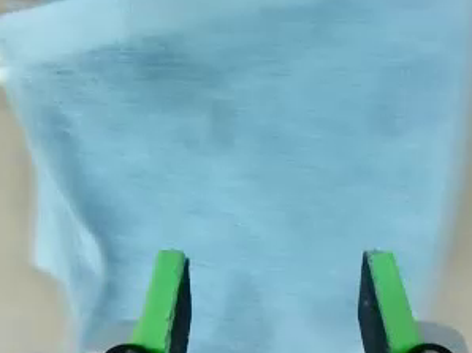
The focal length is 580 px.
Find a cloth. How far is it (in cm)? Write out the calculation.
Pixel: (239, 67)
Edges: (11, 100), (459, 170)
Span in pixels = sqrt((459 - 11)^2 + (170 - 100)^2) = 453 px
Physical span ≈ 16.8 cm
Distance = focal length * physical span / span in pixels = 580 * 16.8 / 453 = 21.5 cm
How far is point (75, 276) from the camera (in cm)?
21.9
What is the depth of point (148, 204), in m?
0.217
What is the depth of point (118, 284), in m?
0.220
